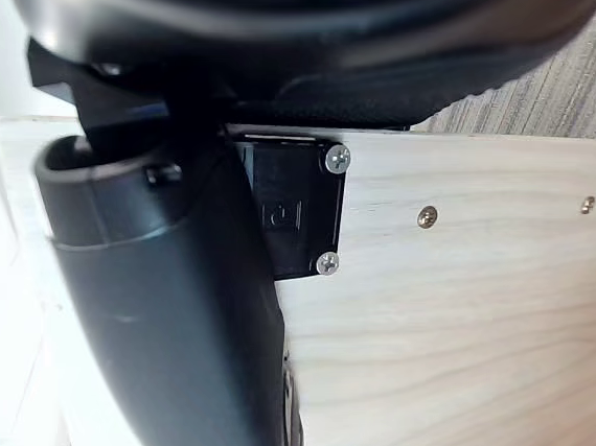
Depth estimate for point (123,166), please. I'd say 4.7 centimetres.
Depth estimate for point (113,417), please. I'd say 9.3 centimetres.
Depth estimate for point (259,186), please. I'd say 8.0 centimetres.
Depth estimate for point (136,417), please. I'd say 6.2 centimetres.
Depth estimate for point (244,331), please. I'd say 6.3 centimetres.
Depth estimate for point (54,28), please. I'd say 4.6 centimetres.
